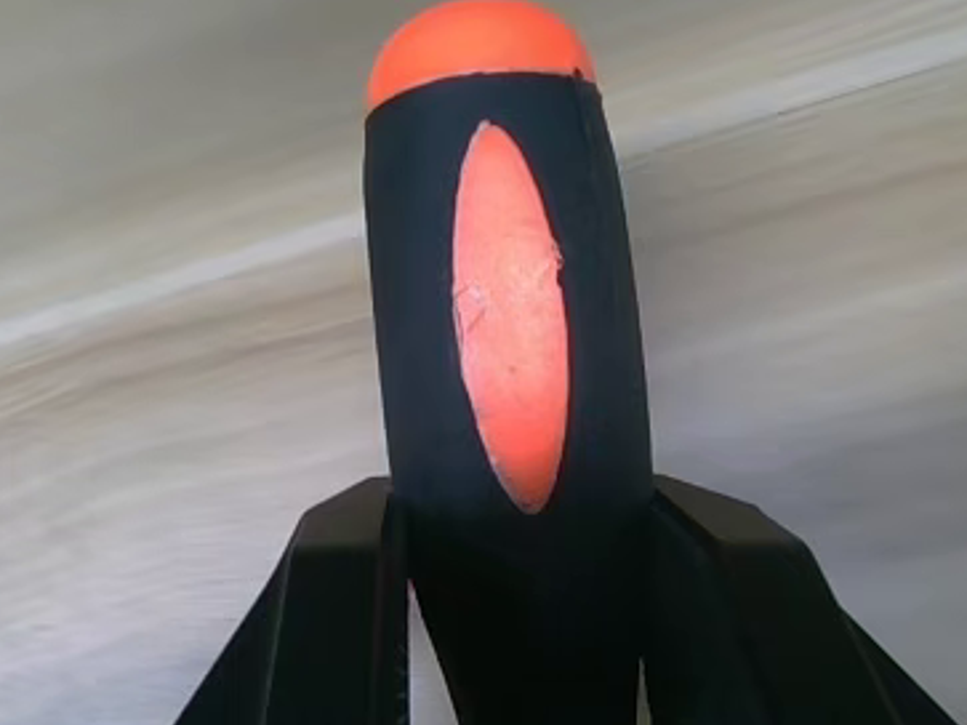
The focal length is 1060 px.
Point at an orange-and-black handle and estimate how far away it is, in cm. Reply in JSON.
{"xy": [504, 307], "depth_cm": 8.7}
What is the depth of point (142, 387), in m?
0.159
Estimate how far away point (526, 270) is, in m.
0.088
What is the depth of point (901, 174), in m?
0.148
